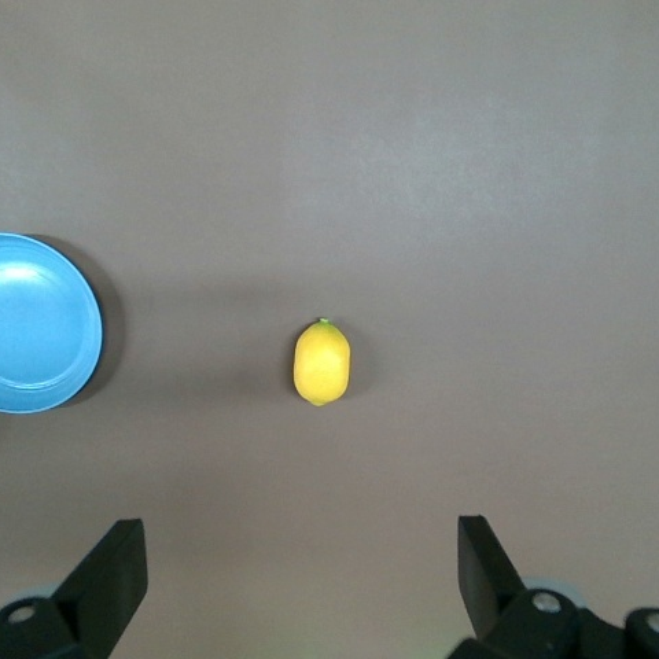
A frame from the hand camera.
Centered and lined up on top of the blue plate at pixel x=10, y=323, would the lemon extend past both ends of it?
No.
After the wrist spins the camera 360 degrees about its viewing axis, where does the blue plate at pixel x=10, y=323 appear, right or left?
Left.
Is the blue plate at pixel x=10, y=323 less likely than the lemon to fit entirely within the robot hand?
Yes.
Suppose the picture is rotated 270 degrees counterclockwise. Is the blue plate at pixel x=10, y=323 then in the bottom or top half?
Top.
